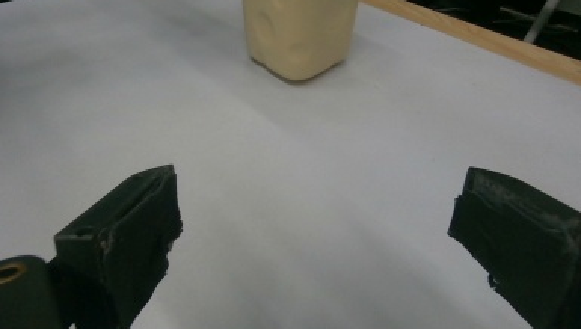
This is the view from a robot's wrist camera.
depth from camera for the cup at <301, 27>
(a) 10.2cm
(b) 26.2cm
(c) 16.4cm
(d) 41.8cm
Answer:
(b)
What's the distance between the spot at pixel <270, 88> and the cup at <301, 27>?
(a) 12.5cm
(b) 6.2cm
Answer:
(b)
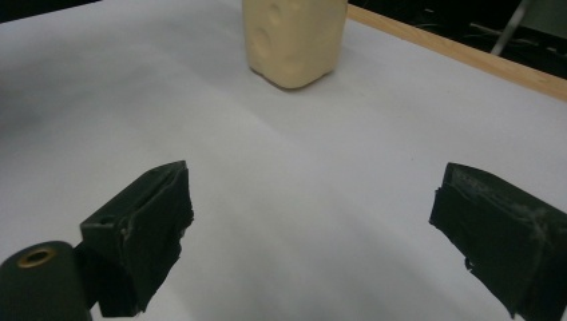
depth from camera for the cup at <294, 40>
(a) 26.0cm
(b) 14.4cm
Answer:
(a)
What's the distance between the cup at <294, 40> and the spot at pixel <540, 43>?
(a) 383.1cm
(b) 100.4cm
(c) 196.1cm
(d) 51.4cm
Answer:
(c)
